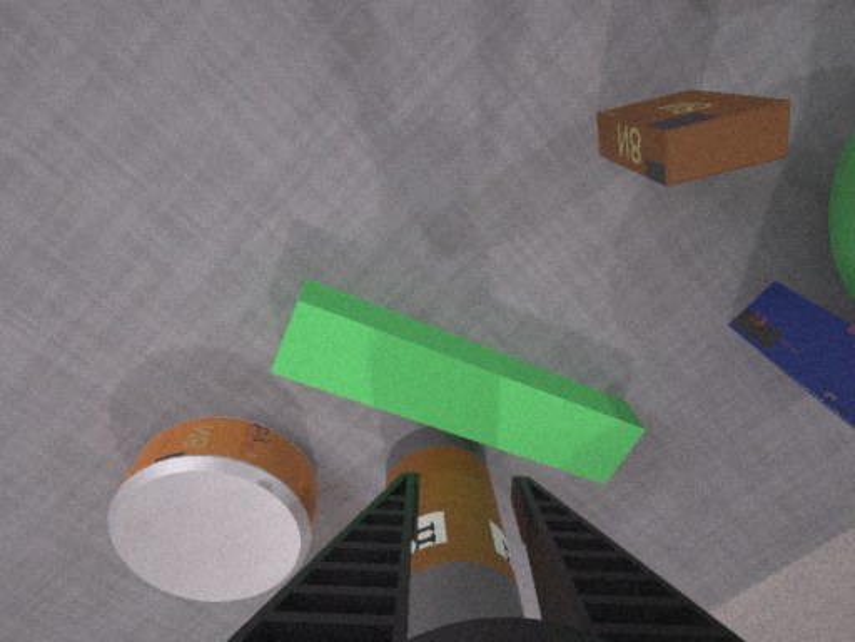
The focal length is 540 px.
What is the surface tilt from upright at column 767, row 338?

0 deg.

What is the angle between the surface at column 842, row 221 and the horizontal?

72 deg.

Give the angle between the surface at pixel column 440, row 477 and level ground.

90 deg.

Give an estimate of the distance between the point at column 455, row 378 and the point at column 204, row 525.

5 inches.

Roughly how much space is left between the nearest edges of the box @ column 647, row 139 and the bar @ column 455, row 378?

4 inches.

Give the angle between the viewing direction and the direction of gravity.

26 deg.

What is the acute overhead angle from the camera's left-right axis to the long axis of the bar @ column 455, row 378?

25 deg.

